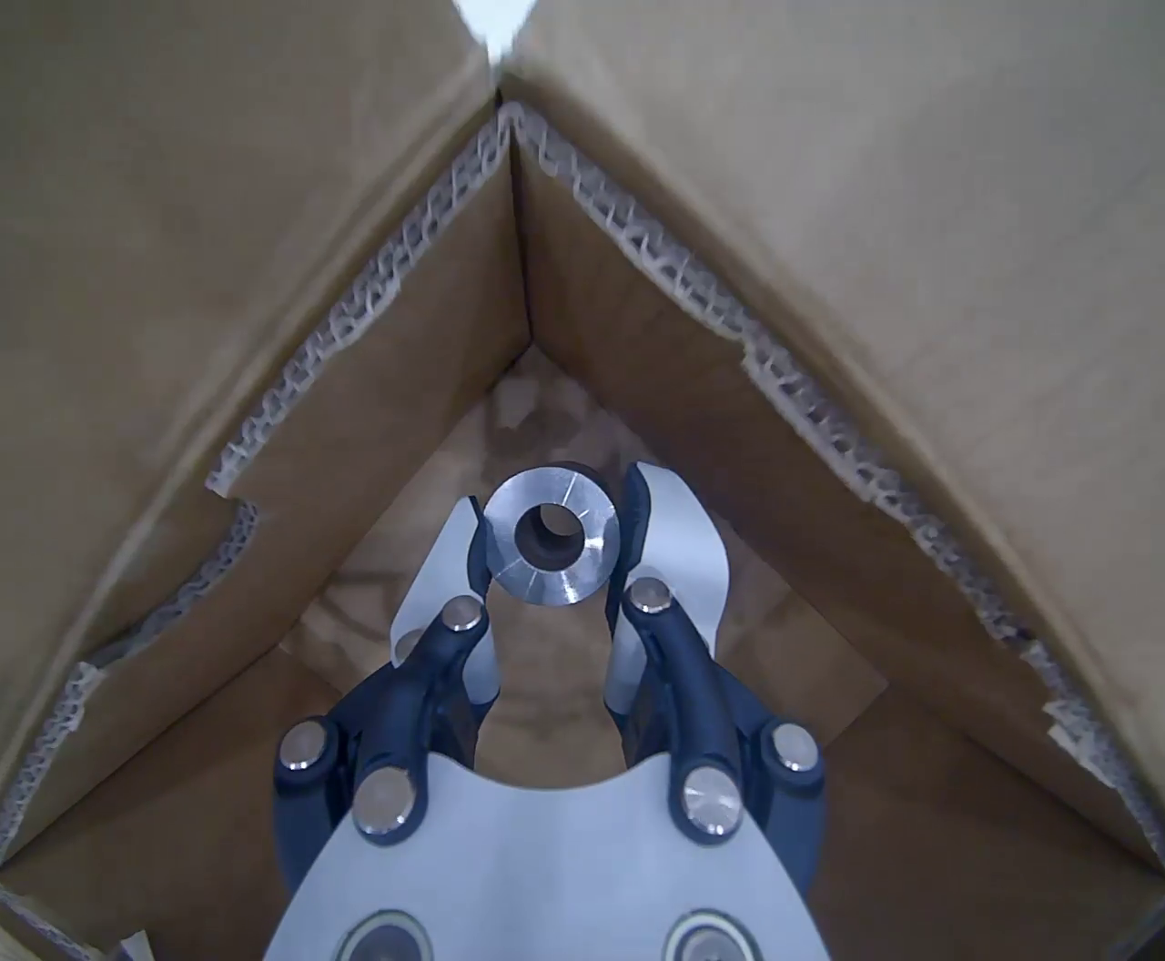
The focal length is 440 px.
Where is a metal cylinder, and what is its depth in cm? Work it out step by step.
Position in the image: (548, 559)
Edge pixels: (548, 465), (556, 605)
Size in the image = √((556 − 548)² + (605 − 465)²) = 140 px
Real size ≈ 3.7 cm
Distance = focal length × real size ÷ size in the image = 440 × 3.7 ÷ 140 = 11.6 cm
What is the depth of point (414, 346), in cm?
11.1
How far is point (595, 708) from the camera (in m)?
0.251
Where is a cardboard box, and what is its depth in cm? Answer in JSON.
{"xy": [892, 391], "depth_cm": 7.3}
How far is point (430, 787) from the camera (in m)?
0.060
